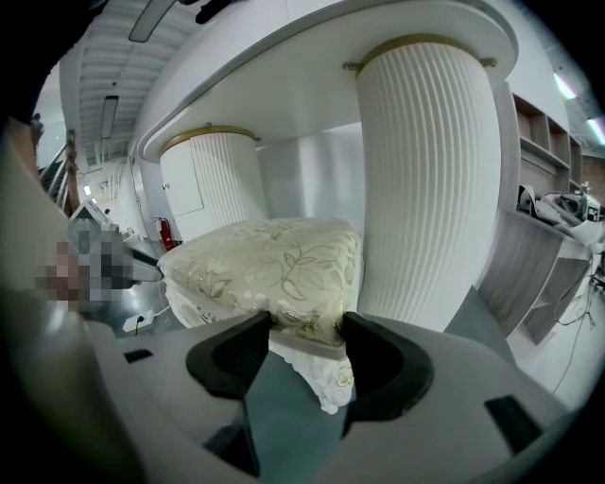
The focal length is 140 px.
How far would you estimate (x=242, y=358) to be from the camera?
0.071m

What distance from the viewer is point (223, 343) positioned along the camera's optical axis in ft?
0.200

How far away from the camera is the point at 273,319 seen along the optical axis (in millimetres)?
106

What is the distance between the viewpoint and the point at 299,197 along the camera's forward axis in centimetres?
70.9

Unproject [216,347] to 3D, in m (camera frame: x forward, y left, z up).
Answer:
(0.057, 0.046, -0.056)

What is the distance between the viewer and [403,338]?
60 mm

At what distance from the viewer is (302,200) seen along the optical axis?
711 millimetres

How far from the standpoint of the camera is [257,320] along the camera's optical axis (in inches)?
3.59

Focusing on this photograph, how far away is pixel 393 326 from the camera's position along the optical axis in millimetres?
72

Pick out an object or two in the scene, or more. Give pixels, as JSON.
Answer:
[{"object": "stool", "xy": [266, 266]}]
